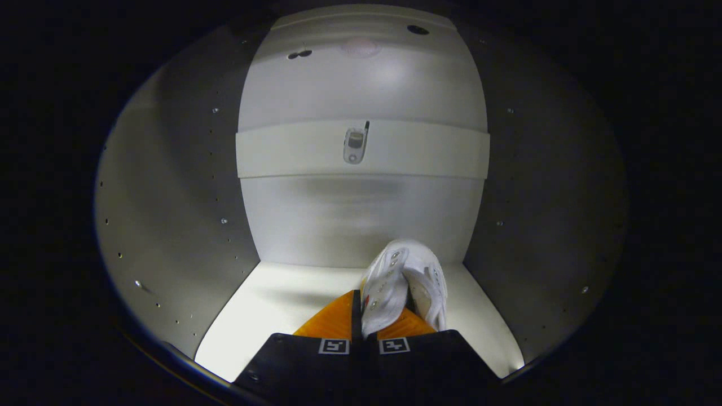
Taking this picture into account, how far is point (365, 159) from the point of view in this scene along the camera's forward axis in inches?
7.70

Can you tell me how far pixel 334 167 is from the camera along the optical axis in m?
0.199

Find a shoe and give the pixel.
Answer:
[395, 282]

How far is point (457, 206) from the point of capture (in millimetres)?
216

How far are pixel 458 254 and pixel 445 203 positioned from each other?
102 millimetres

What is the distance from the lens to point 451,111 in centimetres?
17.2

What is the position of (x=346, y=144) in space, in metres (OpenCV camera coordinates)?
(-0.021, -0.082, 0.189)

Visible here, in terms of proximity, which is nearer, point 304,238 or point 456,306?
point 456,306

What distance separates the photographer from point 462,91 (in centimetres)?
15.8

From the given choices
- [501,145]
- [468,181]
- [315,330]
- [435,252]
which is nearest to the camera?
[315,330]

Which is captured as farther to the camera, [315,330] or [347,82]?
[347,82]

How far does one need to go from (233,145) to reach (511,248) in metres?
0.365

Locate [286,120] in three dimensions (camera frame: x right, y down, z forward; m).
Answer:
(-0.091, -0.119, 0.176)

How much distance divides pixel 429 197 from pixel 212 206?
0.855ft

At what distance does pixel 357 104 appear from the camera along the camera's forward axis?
17.2cm

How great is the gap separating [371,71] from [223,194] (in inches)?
9.71

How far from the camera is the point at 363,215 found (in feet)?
0.727

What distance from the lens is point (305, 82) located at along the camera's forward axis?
0.158 metres
